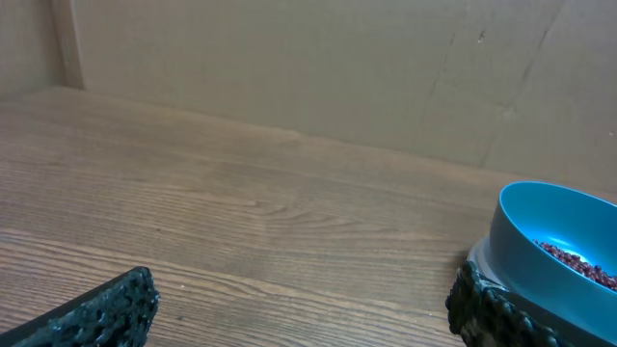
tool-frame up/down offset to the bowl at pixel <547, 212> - down by 12.2 cm
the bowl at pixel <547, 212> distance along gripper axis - 22.8 cm
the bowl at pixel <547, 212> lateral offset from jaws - right by 27.1 cm
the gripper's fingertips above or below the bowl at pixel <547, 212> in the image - below
